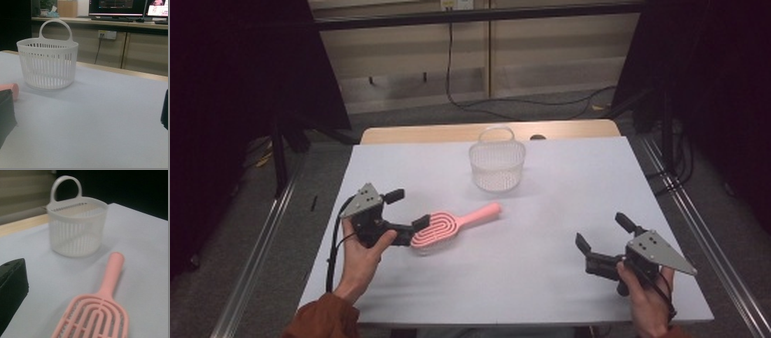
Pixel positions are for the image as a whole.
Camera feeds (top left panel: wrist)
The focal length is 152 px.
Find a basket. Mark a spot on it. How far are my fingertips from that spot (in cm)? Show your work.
Where the fingertips would meet: at (85, 95), depth ≈ 11.2 cm
Basket: at (47, 63), depth ≈ 30.6 cm
Forward = object depth − fingertip depth = 30.6 − 11.2 = 19.4 cm
Right of the fingertips ≈ -6.2 cm
Down from the fingertips ≈ -5.0 cm
Straight-line distance = √(forward² + right² + down²) = √(19.4² + (-6.2)² + (-5.0)²) = 21.0 cm
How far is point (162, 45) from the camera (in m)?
1.310
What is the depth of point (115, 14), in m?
1.675
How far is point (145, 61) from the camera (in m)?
1.416
